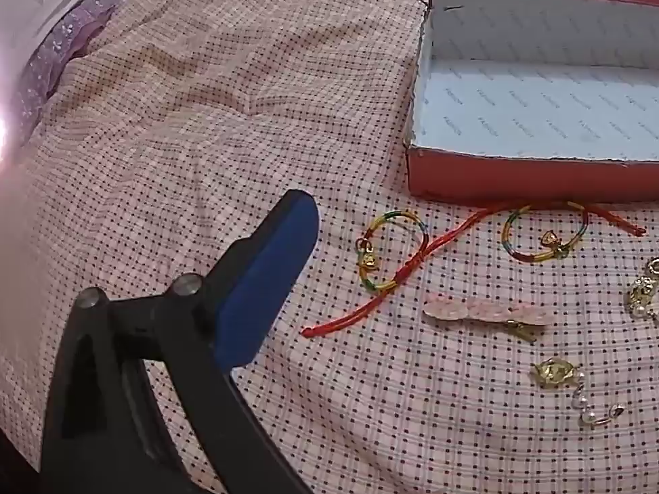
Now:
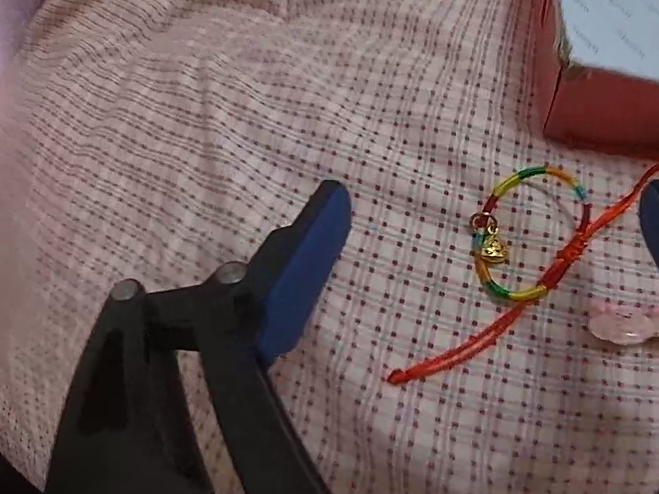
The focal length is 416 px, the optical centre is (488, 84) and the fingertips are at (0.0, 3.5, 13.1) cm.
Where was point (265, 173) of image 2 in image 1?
[237, 216]
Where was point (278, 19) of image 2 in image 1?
[243, 116]
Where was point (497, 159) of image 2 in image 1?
[375, 207]
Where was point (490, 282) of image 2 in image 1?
[366, 280]
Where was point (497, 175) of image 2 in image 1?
[373, 217]
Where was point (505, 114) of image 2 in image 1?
[385, 180]
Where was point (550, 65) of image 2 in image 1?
[405, 149]
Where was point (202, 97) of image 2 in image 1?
[194, 169]
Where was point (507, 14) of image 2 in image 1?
[398, 111]
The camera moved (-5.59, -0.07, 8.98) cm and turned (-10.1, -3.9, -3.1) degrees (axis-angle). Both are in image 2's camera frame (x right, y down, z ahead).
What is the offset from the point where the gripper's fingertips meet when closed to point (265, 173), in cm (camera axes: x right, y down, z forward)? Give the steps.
In image 1: (237, 216)
Lens distortion: too large to triangulate
Depth by eye: about 13.8 cm
Right of the camera: about -8.4 cm
Down from the camera: about 3.4 cm
Offset = (right, down, depth) - fingertips = (-8.4, 3.4, 13.8) - (0.0, 3.5, 13.1) = (-8.4, -0.1, 0.7) cm
If I closed now, would that point be between the fingertips? no
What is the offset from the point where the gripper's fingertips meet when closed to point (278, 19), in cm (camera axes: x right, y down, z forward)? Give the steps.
In image 1: (243, 116)
Lens distortion: too large to triangulate
Depth by eye: about 20.8 cm
Right of the camera: about -11.7 cm
Down from the camera: about -3.6 cm
Offset = (right, down, depth) - fingertips = (-11.7, -3.6, 20.8) - (0.0, 3.5, 13.1) = (-11.7, -7.1, 7.7) cm
If I closed now, would that point be between the fingertips? no
